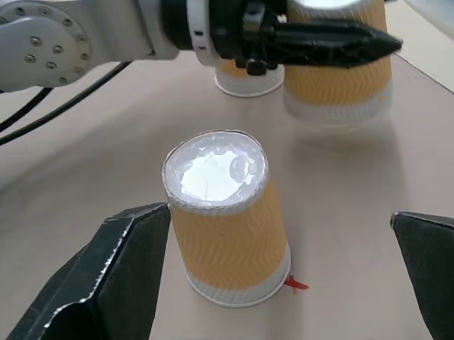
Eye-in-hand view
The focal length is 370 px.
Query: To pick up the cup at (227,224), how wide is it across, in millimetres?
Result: 57 mm
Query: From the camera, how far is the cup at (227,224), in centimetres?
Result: 17.5 cm
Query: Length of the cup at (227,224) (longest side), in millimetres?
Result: 104 mm
